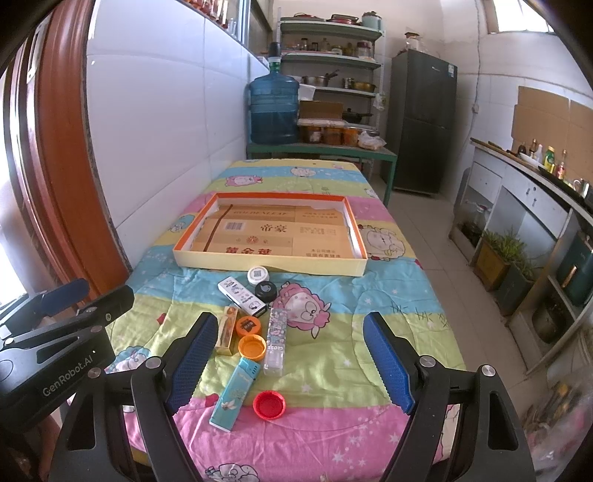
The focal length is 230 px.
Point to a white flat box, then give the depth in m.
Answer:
(242, 296), 0.289 m

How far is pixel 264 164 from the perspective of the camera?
0.828 metres

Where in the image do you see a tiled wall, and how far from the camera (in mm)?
(155, 148), 376 mm

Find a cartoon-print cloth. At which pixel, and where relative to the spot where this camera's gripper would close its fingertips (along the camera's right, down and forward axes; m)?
(333, 352), offset (0.046, 0.074, 0.109)

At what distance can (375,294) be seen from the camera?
311 mm

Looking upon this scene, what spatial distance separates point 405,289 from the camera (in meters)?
0.316

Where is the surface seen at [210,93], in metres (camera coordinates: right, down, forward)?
(-0.262, -0.518, 0.572)

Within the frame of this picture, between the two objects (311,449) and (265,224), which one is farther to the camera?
(265,224)

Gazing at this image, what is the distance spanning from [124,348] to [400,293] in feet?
1.285

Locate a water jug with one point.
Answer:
(273,111)

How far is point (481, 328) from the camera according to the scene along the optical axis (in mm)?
795

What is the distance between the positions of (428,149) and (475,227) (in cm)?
101.7

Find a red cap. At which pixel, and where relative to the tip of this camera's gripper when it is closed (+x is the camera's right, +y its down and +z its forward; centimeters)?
(269, 405), offset (-2.3, 10.9, 5.6)

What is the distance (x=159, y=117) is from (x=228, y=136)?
1.603 ft

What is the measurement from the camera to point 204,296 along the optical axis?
0.299 meters

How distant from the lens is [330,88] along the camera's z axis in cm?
173.1

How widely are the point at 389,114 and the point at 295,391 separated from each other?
245.4 cm

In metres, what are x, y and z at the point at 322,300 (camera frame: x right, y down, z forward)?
(0.042, 0.062, 0.300)

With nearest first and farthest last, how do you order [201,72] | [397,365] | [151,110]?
[397,365]
[151,110]
[201,72]

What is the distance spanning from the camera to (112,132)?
9.58 inches

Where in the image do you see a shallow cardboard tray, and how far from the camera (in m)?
(270, 265), 0.332 m

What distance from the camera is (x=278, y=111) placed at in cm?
103.0

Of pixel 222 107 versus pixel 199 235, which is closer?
pixel 199 235
